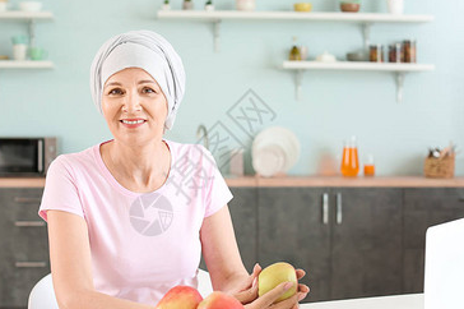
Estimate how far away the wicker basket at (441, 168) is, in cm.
439.8
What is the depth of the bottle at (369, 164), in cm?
453.5
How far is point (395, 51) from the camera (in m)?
4.484
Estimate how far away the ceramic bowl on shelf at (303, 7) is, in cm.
441.0
